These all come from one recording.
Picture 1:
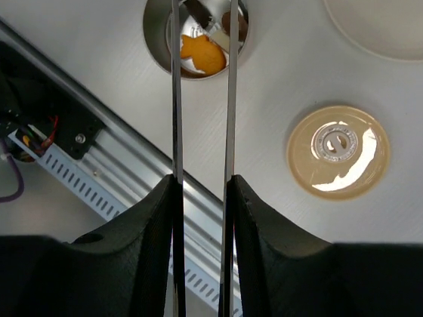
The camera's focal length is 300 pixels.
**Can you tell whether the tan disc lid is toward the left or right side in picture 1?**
Right.

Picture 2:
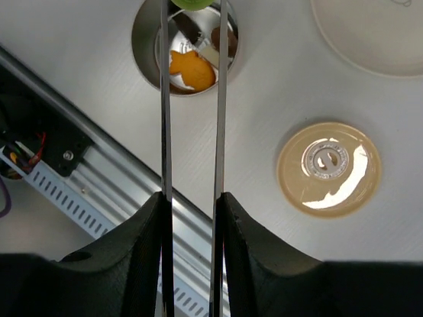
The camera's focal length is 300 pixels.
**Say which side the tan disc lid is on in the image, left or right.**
Right.

